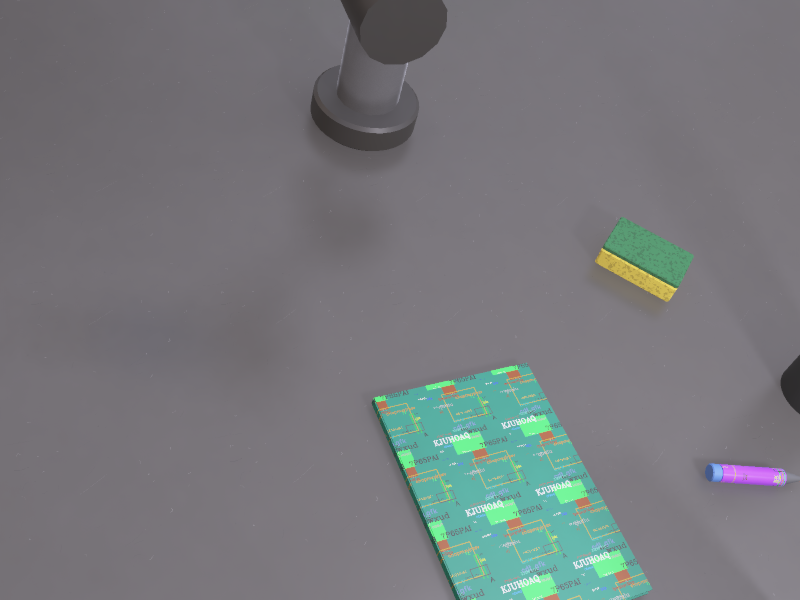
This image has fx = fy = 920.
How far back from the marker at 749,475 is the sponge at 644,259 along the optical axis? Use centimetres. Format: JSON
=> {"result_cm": 14.0}
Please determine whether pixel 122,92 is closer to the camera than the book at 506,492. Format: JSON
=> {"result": false}
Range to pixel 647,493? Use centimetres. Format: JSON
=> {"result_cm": 86.0}
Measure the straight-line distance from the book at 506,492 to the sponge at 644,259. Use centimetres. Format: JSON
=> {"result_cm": 34.1}
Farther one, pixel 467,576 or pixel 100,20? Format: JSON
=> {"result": "pixel 100,20"}
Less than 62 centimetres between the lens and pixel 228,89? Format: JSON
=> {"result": false}
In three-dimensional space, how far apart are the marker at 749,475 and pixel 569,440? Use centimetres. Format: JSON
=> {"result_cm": 17.6}
